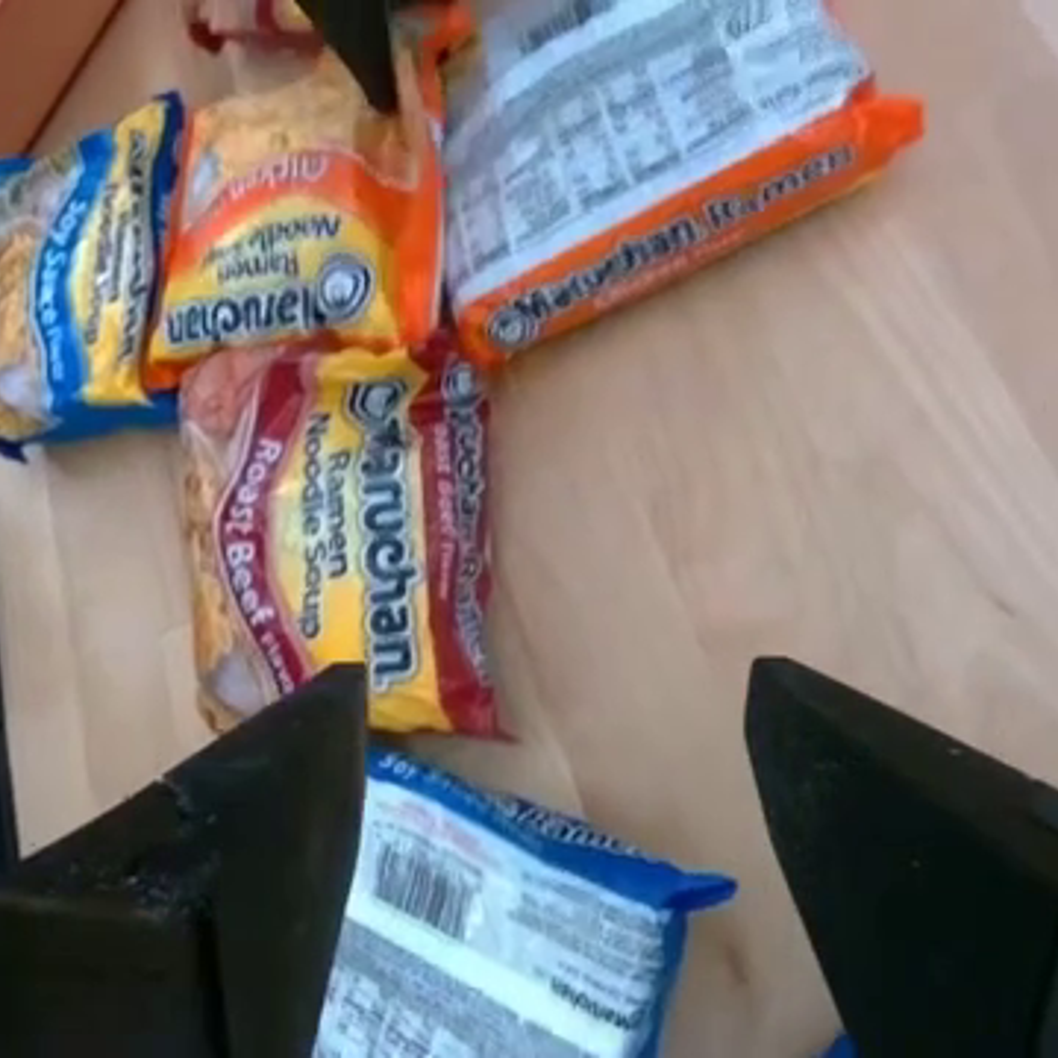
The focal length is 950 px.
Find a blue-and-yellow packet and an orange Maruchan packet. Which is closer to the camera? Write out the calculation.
Blue-and-yellow packet: pixel (83, 201), depth ≈ 37.9 cm
Orange Maruchan packet: pixel (665, 121), depth ≈ 25.3 cm
Compare the depths: 25.3 < 37.9
Closer: orange Maruchan packet
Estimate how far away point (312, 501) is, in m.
0.278
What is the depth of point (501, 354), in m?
0.282
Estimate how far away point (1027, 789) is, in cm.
7.2
